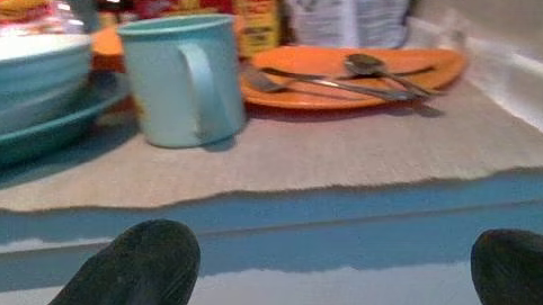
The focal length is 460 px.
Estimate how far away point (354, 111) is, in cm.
35.3
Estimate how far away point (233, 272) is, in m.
0.309
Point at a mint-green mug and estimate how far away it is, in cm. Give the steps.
Position in the image: (180, 59)
Opposite edges: (132, 87), (238, 74)
Span in the image = sqrt((238 - 132)**2 + (87 - 74)**2) = 107 px
Physical span ~ 7.1 cm
Distance from the camera = focal length * physical span / span in the image = 460 * 7.1 / 107 = 30.5 cm
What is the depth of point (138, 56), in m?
0.285
